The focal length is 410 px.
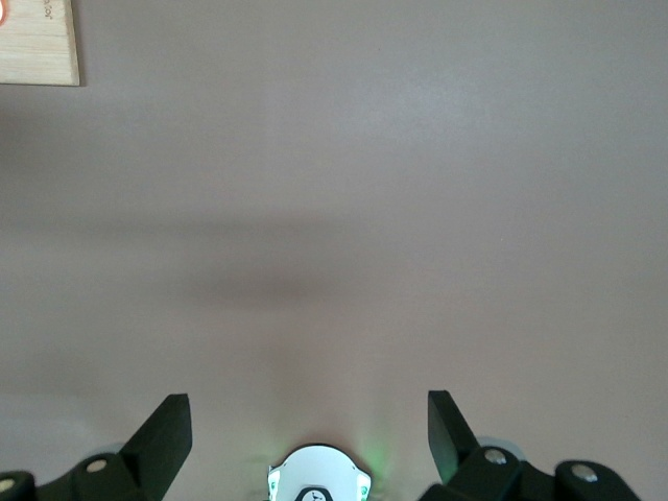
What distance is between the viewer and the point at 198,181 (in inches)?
24.52

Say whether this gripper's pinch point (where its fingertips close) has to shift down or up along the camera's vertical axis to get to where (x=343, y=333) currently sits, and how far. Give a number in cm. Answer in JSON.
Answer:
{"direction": "down", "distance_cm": 7.6}

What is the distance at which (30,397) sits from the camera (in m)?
0.73

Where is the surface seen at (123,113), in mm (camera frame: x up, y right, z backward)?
(209, -320, -601)

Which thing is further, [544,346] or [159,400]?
[159,400]

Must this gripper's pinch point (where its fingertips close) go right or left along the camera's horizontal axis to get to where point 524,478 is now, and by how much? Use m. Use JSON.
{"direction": "right", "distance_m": 0.058}

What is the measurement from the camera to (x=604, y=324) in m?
0.65

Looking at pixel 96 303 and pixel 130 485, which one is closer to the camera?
pixel 130 485

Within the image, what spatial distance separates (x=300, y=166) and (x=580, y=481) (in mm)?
562

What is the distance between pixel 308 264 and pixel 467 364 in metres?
0.32

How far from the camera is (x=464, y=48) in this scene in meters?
0.56

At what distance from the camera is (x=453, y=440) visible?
115 millimetres

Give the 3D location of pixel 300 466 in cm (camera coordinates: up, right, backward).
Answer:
(-37.7, -6.4, -70.8)

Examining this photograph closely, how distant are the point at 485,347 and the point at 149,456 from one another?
641 mm

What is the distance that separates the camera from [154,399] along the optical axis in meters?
0.72

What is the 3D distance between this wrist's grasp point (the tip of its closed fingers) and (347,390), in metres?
0.57

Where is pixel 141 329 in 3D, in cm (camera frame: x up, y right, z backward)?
(-13.2, -33.5, -69.0)

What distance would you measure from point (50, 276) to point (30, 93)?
28.8 centimetres

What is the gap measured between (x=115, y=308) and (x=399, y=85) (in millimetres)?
583

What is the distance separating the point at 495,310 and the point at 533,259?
10.1 cm

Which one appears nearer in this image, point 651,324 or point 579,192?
point 579,192

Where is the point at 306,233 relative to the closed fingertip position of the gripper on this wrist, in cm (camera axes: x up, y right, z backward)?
(8.9, -3.7, -47.3)

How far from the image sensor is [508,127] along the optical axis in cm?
58.6

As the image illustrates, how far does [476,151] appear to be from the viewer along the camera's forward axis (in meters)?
0.60

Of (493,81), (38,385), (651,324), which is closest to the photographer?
(493,81)

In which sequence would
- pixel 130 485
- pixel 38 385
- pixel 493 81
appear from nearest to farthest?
pixel 130 485
pixel 493 81
pixel 38 385

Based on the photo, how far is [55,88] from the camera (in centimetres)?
59.4
